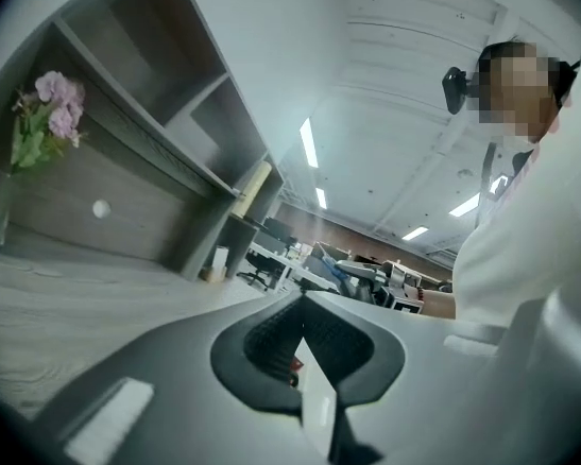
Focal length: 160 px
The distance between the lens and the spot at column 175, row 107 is 0.9ft.
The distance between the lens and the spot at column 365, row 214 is 14.8ft.
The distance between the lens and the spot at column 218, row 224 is 1.7ft.
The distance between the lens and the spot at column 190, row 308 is 1.2ft.
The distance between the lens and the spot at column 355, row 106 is 5.2ft.
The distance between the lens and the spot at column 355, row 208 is 14.6ft.
